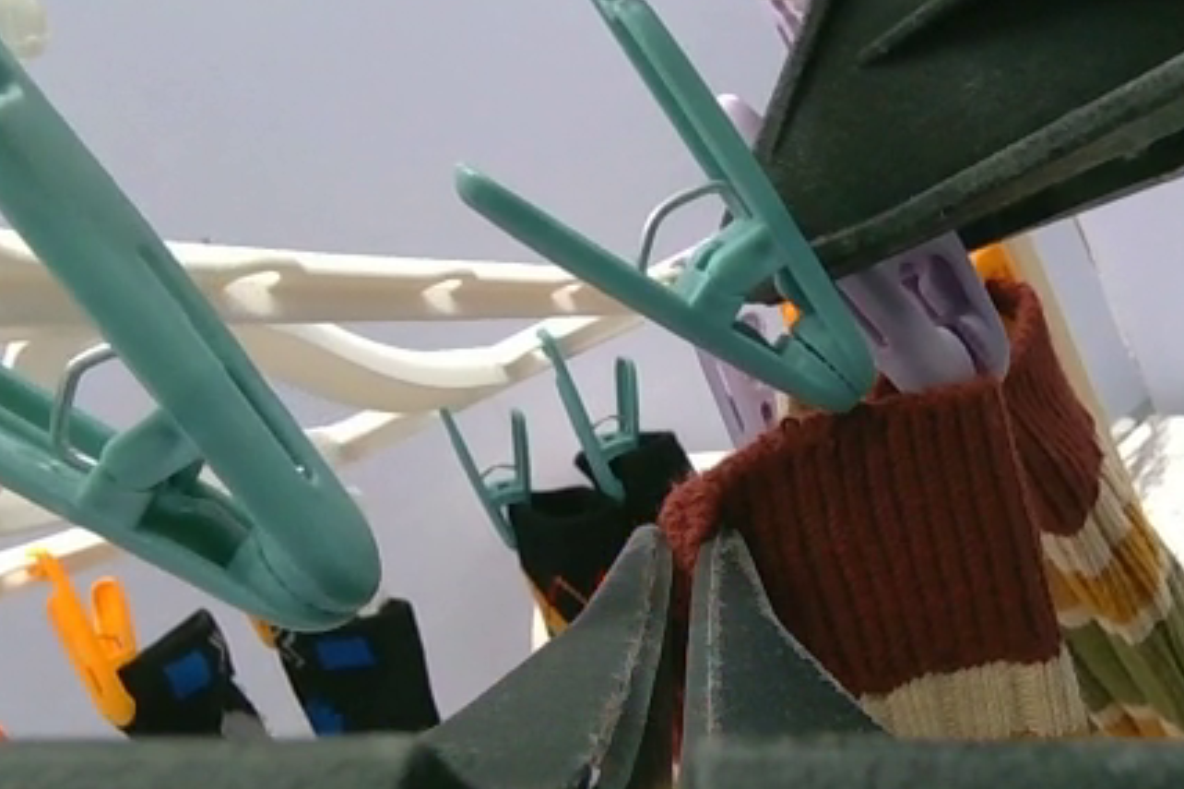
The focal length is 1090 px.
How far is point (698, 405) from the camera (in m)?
0.756
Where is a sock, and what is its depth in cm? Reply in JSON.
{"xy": [183, 687], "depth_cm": 46.0}
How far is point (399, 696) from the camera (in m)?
0.369
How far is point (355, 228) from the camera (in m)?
0.652
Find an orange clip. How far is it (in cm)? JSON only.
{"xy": [98, 640], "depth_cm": 44.2}
